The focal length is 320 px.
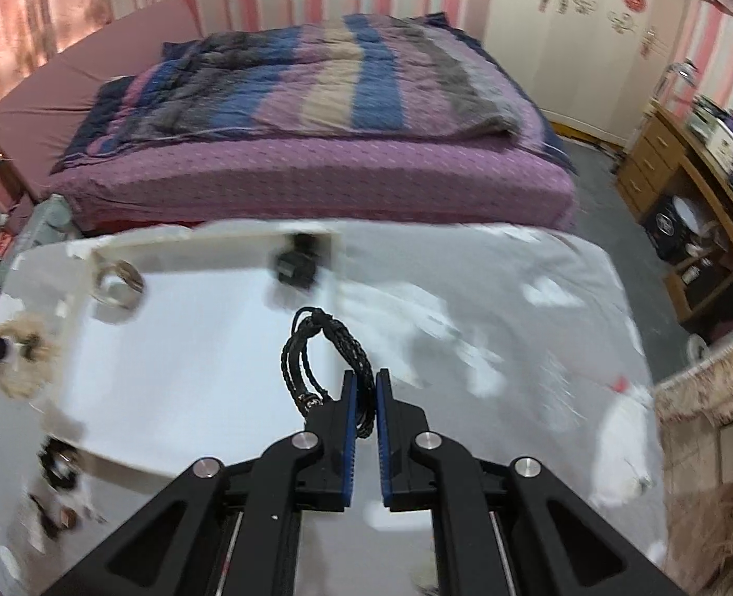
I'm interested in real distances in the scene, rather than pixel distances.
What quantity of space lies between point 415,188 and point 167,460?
900mm

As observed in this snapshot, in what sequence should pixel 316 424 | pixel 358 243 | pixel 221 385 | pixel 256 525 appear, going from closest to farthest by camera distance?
pixel 256 525, pixel 316 424, pixel 221 385, pixel 358 243

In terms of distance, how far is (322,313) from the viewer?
13.5cm

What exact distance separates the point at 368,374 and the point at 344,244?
23.9 centimetres

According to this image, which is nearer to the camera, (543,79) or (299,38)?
(299,38)

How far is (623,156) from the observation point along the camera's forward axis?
6.111 ft

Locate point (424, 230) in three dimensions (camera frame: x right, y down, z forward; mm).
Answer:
(68, -78, 366)

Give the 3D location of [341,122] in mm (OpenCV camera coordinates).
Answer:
(-73, -530, 868)

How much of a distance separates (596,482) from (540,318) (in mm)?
191

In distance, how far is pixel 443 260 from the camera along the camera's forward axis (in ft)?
1.13

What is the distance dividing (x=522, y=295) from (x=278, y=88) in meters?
1.14

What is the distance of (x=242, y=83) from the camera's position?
1.04 m

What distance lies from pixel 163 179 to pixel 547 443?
1.18m

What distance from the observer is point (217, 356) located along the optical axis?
0.28 meters

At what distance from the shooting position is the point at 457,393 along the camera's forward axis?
271 mm

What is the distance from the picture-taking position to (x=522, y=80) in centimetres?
166.4

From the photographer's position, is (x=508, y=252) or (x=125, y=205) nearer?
(x=508, y=252)

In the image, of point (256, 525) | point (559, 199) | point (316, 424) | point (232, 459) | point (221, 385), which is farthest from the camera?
point (559, 199)

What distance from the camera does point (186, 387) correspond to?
0.858ft

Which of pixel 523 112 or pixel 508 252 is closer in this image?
pixel 508 252

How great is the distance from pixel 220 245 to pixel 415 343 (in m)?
0.23

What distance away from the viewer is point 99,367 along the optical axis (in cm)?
26.0

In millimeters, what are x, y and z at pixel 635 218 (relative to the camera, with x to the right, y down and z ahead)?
(1788, -522, 1537)
